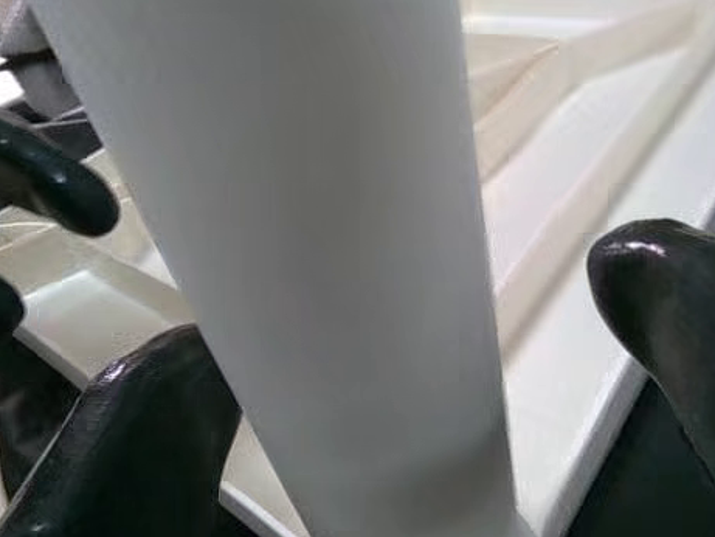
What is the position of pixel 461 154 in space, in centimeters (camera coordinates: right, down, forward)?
(1.1, -1.2, 6.4)

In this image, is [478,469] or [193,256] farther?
[478,469]

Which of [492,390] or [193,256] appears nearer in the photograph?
[193,256]

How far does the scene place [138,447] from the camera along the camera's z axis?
0.068 metres

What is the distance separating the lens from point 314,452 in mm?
77

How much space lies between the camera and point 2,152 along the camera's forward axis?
192mm

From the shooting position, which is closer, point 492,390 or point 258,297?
point 258,297

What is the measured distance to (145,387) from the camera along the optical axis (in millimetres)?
74

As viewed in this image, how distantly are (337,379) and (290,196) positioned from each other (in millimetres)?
22

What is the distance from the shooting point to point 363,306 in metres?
0.063

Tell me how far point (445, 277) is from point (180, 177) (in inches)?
1.17

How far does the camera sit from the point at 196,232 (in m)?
0.060

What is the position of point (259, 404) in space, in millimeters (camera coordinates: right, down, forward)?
(-12, 16, 75)

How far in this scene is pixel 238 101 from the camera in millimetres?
53

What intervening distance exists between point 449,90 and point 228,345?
0.116 feet

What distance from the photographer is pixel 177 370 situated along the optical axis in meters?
0.078

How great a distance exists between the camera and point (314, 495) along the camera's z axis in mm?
85

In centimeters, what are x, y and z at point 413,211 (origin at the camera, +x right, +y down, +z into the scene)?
(0.5, -0.6, 6.2)

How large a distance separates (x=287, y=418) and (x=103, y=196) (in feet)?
0.481

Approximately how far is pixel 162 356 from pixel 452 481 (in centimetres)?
4.1

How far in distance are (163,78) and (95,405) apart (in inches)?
1.54
